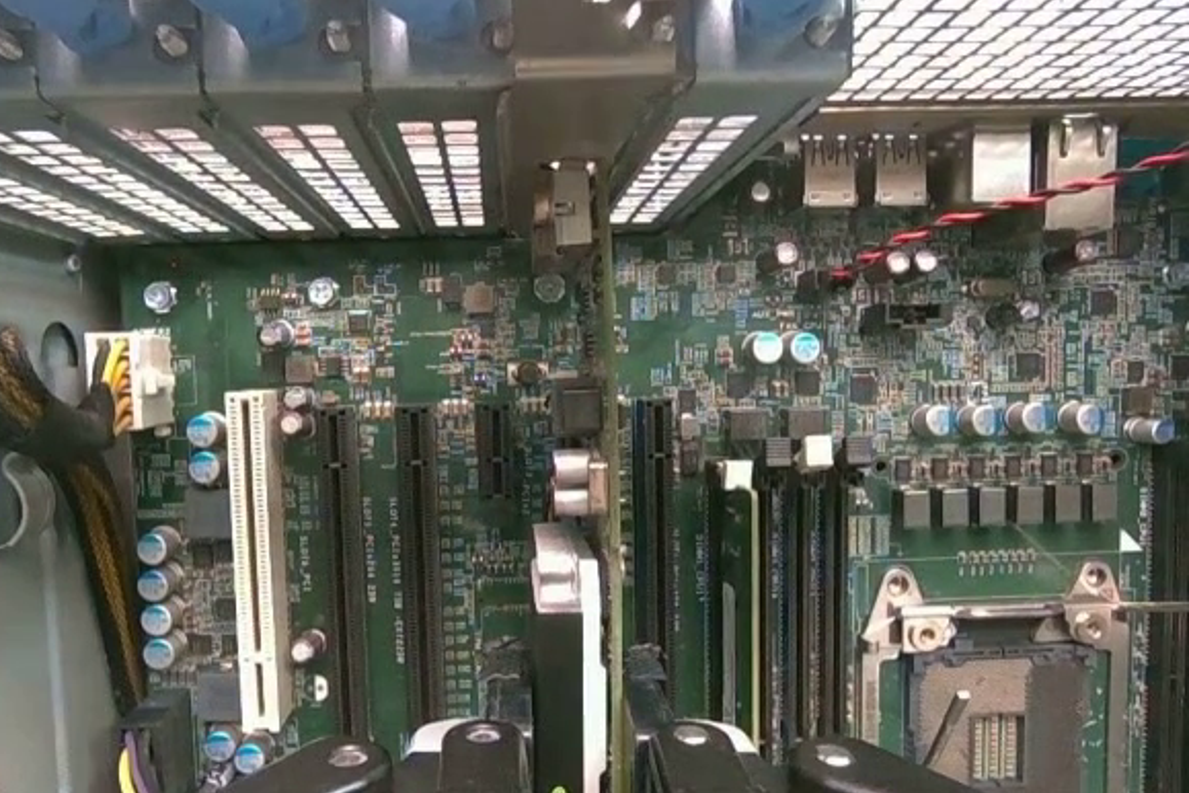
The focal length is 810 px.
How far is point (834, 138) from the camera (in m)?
0.194
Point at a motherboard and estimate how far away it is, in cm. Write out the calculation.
Position in the image: (886, 500)
Opposite edges: (134, 454), (1152, 524)
Size in the image = √((1152 − 134)² + (524 − 454)²) = 1020 px
True size ≈ 27.6 cm
Distance from the camera = focal length × true size / size in the image = 810 × 27.6 / 1020 = 21.9 cm
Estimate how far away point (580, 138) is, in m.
0.123
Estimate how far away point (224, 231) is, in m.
0.192
